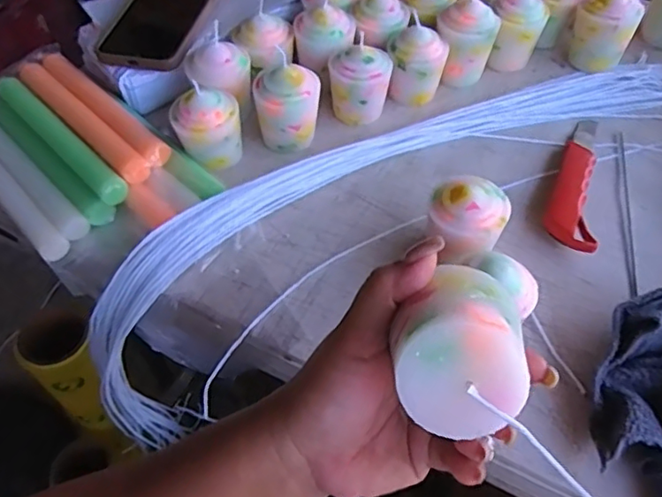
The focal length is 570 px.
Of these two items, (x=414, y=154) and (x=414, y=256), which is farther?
(x=414, y=154)

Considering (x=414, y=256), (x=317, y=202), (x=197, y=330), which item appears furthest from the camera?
(x=317, y=202)

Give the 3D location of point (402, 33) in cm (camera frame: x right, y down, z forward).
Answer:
(6.7, -20.1, 53.3)

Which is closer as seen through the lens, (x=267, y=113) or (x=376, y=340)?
(x=376, y=340)

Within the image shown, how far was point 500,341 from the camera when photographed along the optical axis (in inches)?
8.19

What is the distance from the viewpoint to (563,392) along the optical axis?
386mm

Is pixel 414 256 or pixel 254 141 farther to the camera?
pixel 254 141

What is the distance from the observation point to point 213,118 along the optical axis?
466mm

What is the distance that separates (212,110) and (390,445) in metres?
0.312

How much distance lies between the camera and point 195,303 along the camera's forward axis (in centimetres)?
43.4

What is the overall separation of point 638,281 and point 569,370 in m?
0.103

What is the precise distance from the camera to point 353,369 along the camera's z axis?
0.810 ft

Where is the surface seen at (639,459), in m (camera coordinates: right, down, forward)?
(0.190, 0.130, 0.352)

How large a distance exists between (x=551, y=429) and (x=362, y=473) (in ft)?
0.559

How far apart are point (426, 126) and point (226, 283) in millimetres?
242

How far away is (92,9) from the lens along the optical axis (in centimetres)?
57.6

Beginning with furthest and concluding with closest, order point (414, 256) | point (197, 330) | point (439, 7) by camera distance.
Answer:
point (439, 7) > point (197, 330) > point (414, 256)

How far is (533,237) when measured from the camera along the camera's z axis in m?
0.468

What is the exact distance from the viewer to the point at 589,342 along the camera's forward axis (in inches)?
16.07

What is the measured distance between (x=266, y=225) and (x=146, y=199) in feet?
0.334

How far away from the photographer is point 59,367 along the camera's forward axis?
2.311 ft

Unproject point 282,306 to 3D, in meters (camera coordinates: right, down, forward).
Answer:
(-0.037, 0.044, 0.432)

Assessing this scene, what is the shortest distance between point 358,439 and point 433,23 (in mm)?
436
